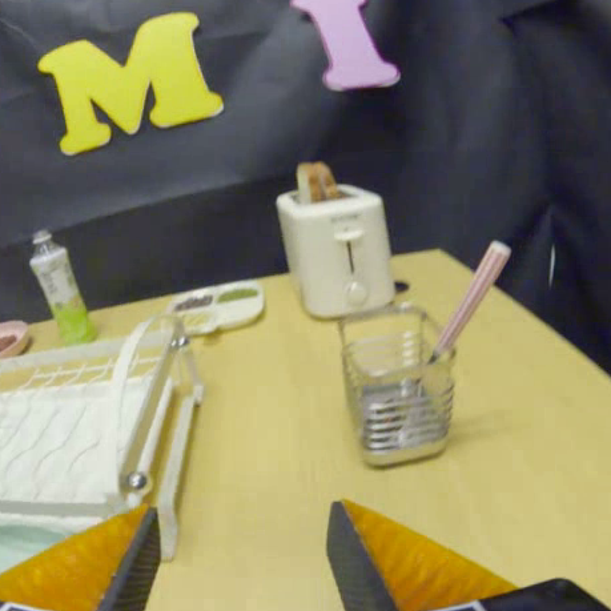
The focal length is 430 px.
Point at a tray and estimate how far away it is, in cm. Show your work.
Position in the image: (218, 308)
Edges: (183, 316), (262, 299)
Size in pixels = √((262 - 183)² + (316 - 299)²) = 81 px
Actual size ≈ 13.0 cm
Distance = focal length × actual size / size in pixels = 430 × 13.0 / 81 = 69.0 cm
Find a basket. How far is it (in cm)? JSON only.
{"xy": [398, 400], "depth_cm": 28.1}
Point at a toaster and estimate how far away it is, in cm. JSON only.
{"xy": [336, 248], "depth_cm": 52.0}
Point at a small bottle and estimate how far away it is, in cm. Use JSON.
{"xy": [60, 288], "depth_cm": 62.1}
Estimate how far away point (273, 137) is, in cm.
75.8
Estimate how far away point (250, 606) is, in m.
0.20
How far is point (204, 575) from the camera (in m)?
0.23
